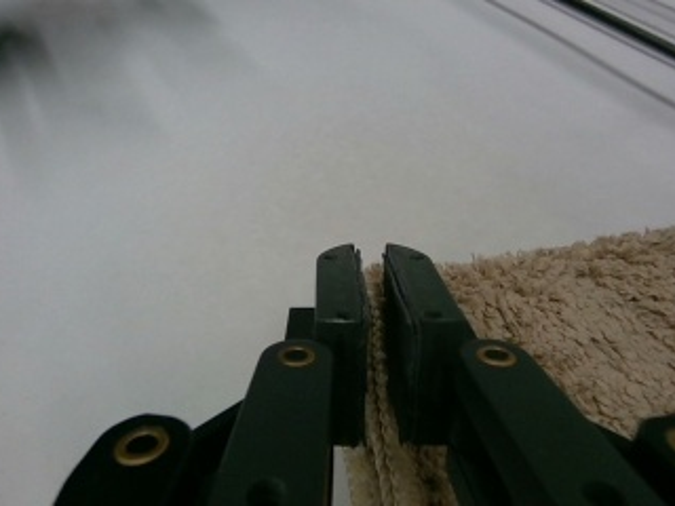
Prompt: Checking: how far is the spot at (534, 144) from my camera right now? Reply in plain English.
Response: Approximately 188 mm.

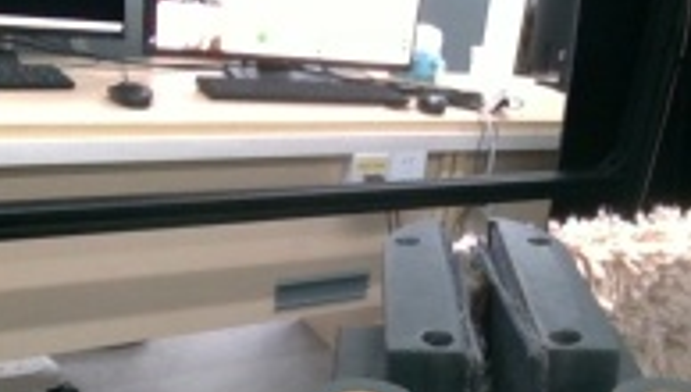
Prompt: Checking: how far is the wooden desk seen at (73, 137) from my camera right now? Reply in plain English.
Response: Approximately 1226 mm.

